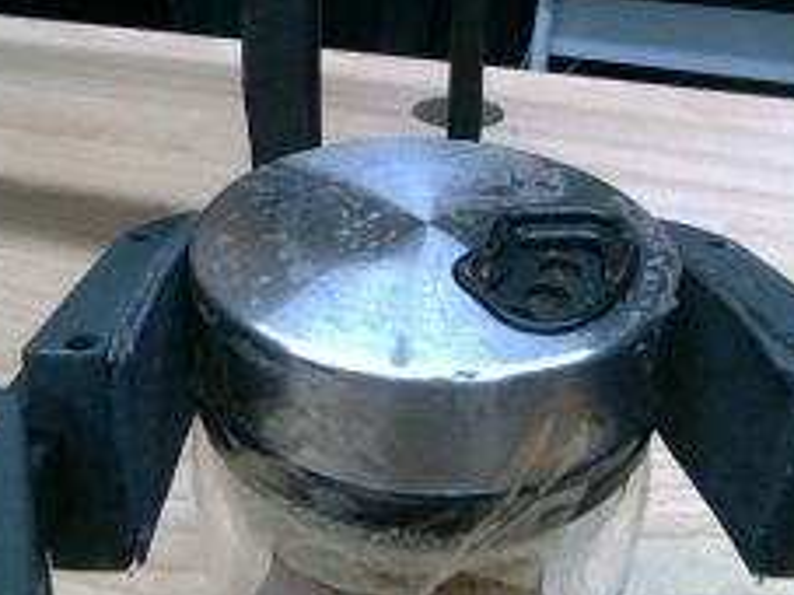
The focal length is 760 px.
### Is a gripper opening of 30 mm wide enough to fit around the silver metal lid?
No.

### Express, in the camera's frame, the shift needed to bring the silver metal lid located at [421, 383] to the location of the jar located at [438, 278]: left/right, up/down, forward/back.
3 mm right, then 7 mm up, then 10 mm forward.

